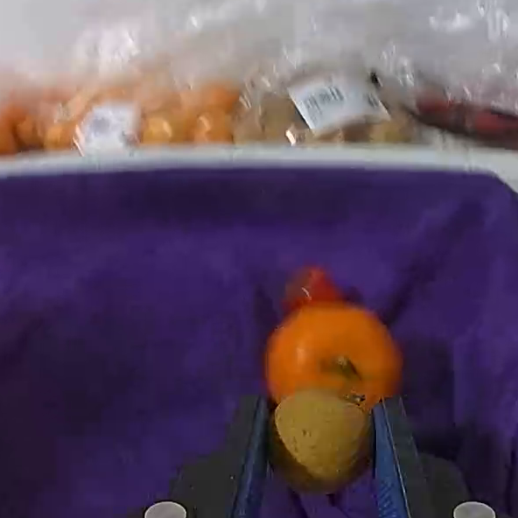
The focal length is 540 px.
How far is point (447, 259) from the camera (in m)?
0.221
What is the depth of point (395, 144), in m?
0.297
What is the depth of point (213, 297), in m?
0.234
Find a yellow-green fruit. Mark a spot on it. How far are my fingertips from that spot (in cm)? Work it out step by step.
Where the fingertips would meet: pixel (323, 424), depth ≈ 12.9 cm
Yellow-green fruit: pixel (320, 432), depth ≈ 10.9 cm
Ahead = object depth - fingertip depth = 10.9 - 12.9 = -2.0 cm
Right of the fingertips ≈ -0.1 cm
Down from the fingertips ≈ -0.4 cm
Distance = sqrt(ahead^2 + right^2 + down^2) = sqrt((-2.0)^2 + (-0.1)^2 + (-0.4)^2) = 2.0 cm
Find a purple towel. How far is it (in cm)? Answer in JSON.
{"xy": [107, 342], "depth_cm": 22.0}
